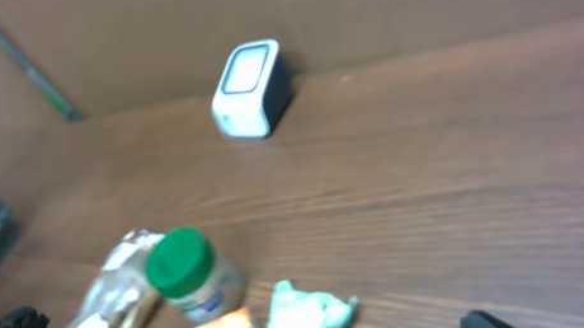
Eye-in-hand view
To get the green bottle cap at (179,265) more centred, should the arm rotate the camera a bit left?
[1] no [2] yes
[2] yes
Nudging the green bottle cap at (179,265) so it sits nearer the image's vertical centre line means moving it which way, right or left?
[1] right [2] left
[1] right
